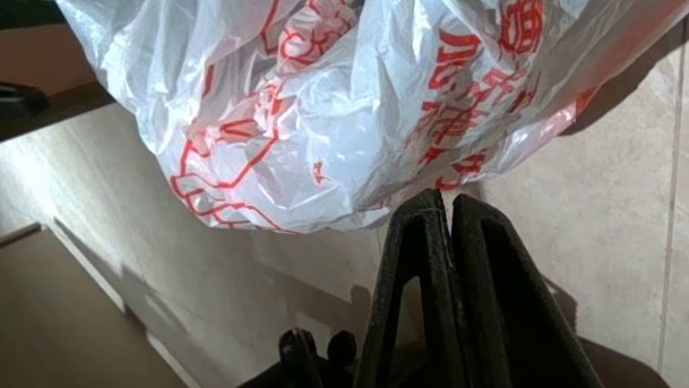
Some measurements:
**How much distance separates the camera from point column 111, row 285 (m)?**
1.53 metres

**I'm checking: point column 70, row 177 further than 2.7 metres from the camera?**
No

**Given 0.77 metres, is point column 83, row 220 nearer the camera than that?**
No

